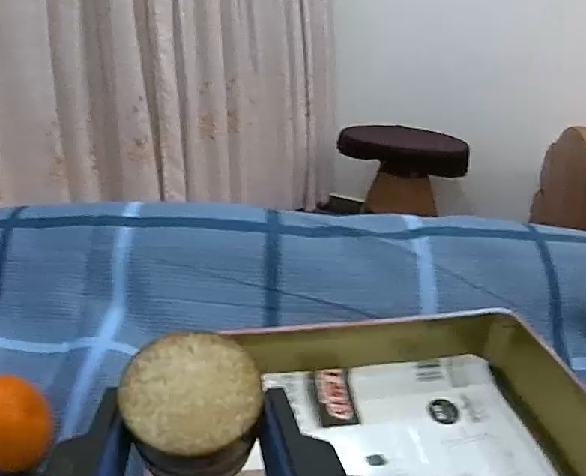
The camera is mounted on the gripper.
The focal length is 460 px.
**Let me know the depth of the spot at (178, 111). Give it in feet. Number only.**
4.8

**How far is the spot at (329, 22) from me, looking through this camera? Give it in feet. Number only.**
7.6

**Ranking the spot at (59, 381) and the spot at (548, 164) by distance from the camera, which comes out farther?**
spot at (548, 164)

